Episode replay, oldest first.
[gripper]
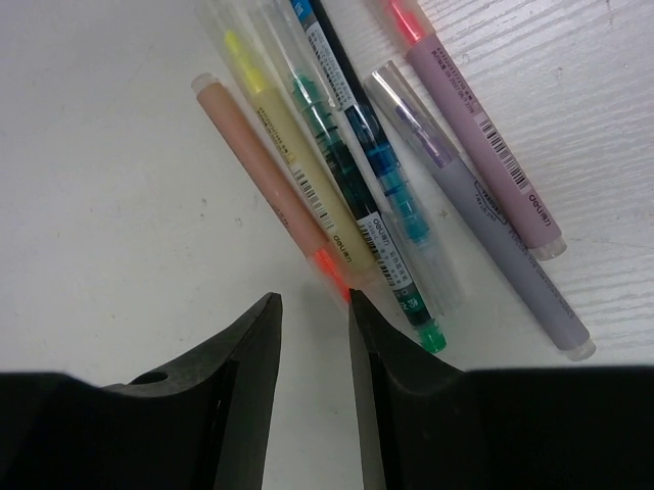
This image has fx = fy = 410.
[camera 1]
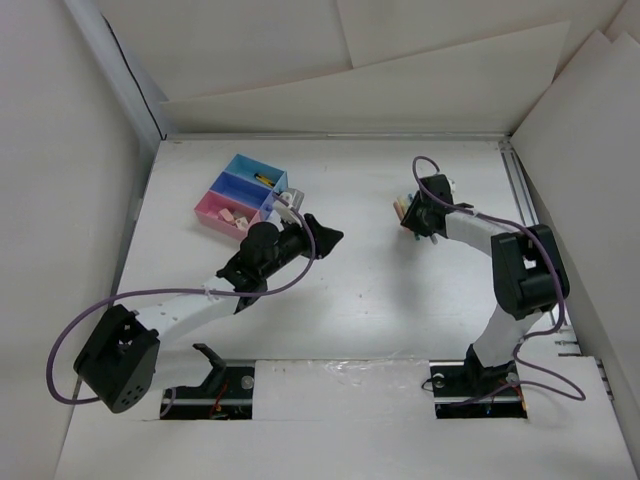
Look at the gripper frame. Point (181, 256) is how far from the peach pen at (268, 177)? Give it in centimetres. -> About 6.5cm
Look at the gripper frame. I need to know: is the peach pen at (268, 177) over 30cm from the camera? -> No
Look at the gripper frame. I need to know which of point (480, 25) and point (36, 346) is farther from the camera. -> Point (36, 346)
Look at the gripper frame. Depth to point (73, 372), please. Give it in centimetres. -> About 24.5cm
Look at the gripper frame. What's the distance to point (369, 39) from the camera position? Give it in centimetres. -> About 13.6cm
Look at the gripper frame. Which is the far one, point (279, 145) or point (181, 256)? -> Point (181, 256)
